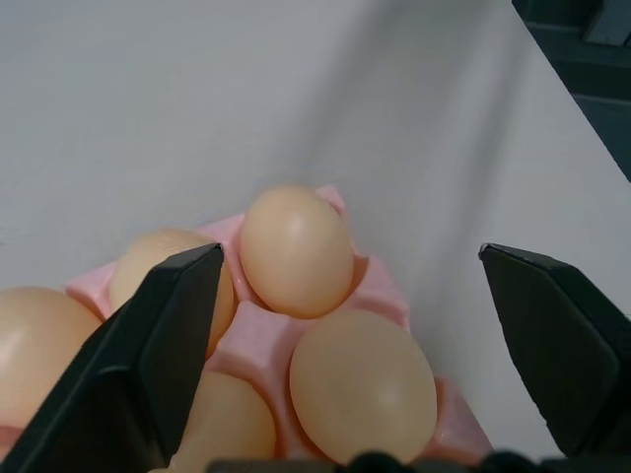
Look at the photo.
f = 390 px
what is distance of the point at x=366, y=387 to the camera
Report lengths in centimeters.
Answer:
About 9.5 centimeters.
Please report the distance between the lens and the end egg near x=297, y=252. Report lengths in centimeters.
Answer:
12.3 centimeters or so.
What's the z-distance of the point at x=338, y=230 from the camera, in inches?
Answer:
It's 5.1 inches away.
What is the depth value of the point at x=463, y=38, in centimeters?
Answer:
I'd estimate 25.1 centimeters.
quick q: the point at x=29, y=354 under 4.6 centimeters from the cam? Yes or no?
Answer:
No
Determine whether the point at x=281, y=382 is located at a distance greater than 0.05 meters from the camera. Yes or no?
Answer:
Yes
